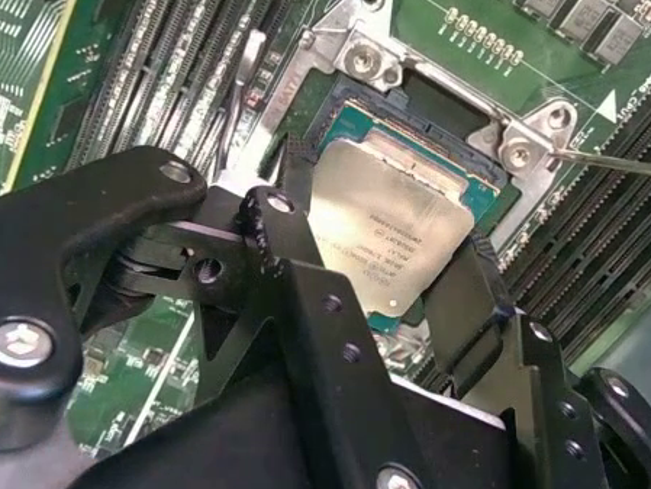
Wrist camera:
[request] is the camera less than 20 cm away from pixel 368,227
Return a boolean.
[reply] True
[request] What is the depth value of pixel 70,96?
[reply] It's 12.9 cm away.
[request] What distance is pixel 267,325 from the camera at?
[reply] Close to 9.3 cm.
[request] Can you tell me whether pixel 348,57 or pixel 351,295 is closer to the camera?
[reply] It looks like pixel 351,295 is nearer.
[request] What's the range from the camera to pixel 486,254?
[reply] It's 14.6 cm away.
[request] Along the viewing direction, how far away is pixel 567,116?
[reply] That's 14.6 cm.
